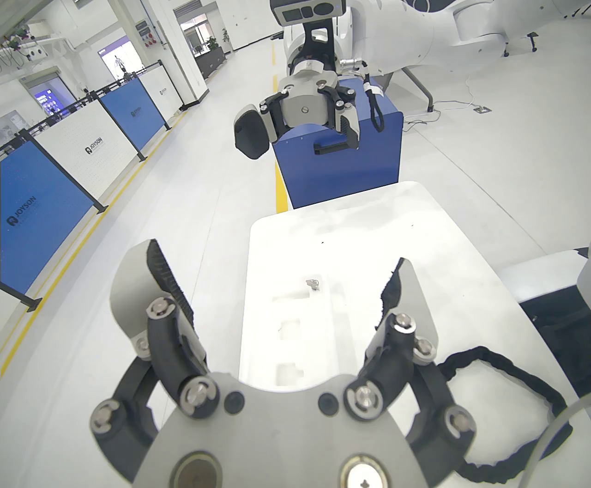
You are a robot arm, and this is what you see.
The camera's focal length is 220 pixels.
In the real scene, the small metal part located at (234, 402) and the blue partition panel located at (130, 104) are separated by 5183 mm, point to point.
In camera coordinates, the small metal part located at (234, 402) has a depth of 58 mm.
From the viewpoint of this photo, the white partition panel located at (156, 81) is 4422 mm away.
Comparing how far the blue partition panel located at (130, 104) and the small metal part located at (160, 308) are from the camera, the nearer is the small metal part.
